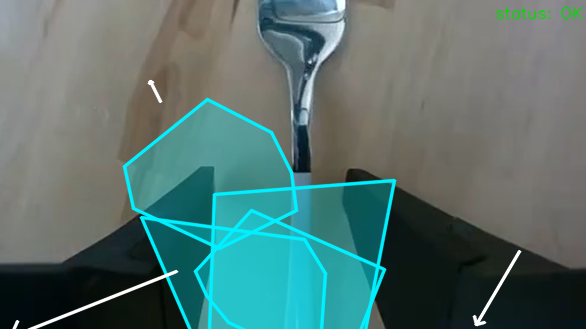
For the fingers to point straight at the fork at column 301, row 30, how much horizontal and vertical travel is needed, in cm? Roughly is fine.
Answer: Right: 0 centimetres, up: 4 centimetres
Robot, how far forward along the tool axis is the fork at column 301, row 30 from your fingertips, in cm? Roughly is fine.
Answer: 1 centimetre
